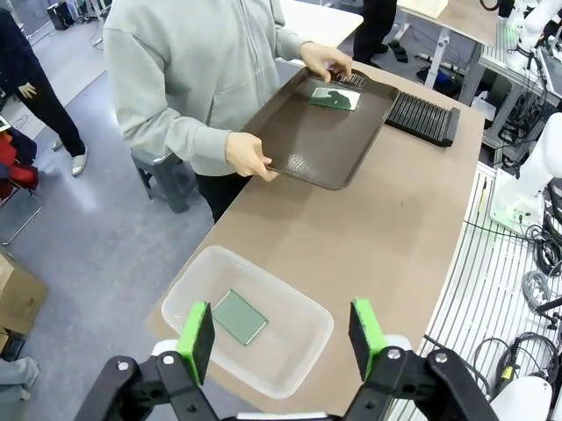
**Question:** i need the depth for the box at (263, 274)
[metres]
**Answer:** 0.647

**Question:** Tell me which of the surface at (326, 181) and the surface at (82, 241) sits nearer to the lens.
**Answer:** surface at (326, 181)

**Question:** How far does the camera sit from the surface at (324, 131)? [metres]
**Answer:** 0.726

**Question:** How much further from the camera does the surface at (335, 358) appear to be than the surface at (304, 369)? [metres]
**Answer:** 0.088

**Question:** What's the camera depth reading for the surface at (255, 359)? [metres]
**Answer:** 0.655

